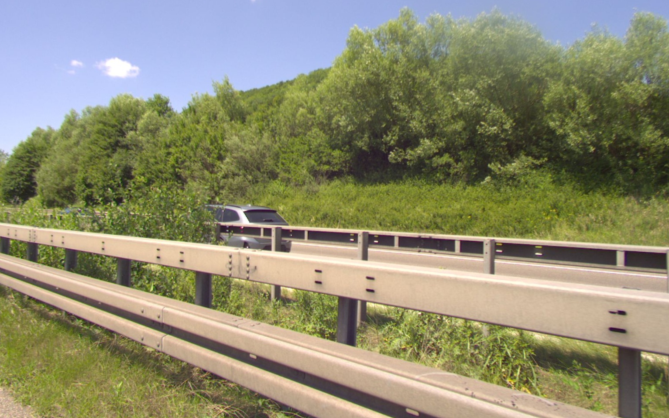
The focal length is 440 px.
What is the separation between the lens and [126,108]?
53.7m

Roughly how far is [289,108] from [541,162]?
22.2m

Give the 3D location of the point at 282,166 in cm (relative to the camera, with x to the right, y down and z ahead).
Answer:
(-427, -341, 3518)

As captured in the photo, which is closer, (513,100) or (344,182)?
(513,100)

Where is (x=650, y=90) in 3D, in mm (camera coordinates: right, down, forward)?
(14807, -5473, 21441)

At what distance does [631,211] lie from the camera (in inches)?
825

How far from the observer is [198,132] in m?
39.6

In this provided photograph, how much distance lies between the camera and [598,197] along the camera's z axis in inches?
862

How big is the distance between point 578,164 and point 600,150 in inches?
51.6

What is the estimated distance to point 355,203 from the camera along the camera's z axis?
1125 inches

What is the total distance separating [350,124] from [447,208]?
8526 millimetres

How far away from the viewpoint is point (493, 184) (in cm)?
2434

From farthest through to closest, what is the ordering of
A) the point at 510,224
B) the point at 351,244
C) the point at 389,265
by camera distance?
the point at 510,224, the point at 389,265, the point at 351,244

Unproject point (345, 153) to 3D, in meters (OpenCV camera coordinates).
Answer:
(0.79, -4.14, 33.28)

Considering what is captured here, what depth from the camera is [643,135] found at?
67.0 ft

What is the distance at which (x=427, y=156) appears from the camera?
27311mm

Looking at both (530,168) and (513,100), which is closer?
(530,168)

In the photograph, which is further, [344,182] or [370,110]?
[344,182]

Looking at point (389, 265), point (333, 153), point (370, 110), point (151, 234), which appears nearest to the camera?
point (151, 234)

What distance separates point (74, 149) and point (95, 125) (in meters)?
9.79

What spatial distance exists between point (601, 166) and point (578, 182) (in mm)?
1299

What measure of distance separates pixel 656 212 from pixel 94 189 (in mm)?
54383

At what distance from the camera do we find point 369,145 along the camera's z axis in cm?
2901
